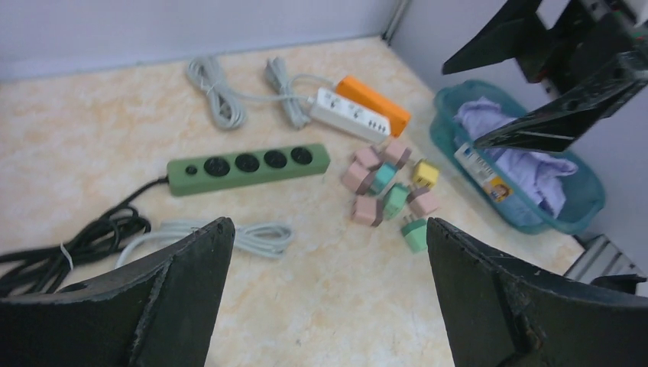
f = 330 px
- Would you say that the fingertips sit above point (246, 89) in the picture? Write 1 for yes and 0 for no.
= 0
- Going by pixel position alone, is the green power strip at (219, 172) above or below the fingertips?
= above
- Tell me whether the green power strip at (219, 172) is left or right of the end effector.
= left
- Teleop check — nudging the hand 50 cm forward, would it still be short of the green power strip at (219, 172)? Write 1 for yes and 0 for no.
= 0
